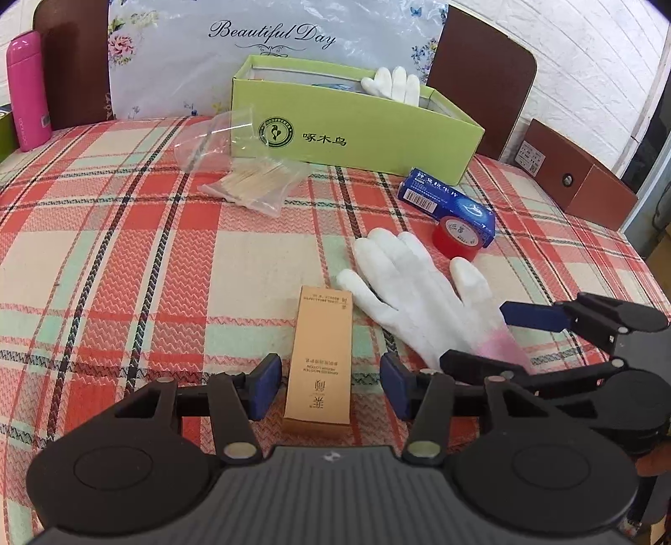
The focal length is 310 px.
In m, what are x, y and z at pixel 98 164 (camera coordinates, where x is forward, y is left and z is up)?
(0.254, 0.257, 0.132)

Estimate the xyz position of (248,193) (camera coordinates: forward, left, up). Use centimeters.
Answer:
(25.0, 7.0, 7.7)

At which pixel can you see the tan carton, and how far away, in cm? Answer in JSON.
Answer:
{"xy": [321, 360], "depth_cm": 15.0}

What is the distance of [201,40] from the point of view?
11.75 inches

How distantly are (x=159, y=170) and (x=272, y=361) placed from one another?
9.55 inches

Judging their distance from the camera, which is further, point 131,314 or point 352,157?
point 352,157

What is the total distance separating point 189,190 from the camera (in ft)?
0.823

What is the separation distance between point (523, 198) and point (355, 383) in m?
0.420

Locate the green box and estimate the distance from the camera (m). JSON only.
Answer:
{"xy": [357, 137], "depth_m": 0.300}

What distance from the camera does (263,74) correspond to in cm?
35.5

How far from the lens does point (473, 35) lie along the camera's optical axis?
33.3 centimetres

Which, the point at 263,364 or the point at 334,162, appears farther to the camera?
the point at 334,162

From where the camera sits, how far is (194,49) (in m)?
0.306

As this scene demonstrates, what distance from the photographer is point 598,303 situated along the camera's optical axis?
0.156 metres

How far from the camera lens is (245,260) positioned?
0.700ft

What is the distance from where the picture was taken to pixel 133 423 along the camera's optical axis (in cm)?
6.1

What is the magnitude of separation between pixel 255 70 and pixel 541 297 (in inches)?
17.77

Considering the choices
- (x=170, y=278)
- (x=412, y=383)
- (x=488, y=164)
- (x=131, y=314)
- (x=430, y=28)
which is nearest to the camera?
(x=412, y=383)

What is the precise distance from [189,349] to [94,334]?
0.218ft
